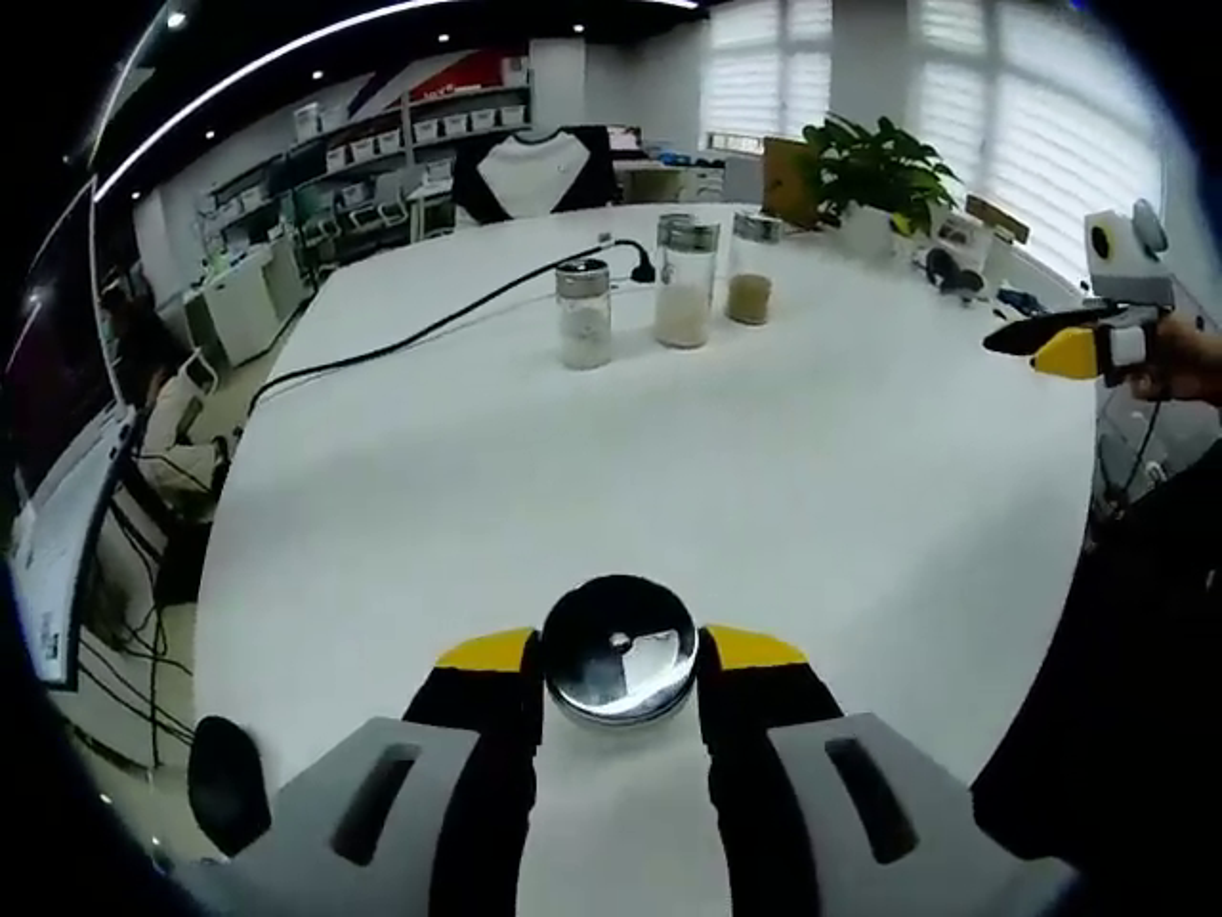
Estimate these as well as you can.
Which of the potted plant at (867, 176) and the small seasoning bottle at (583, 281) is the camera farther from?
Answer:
potted plant
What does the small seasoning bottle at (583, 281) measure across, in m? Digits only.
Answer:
0.041
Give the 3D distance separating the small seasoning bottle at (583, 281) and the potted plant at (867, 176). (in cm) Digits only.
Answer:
80.5
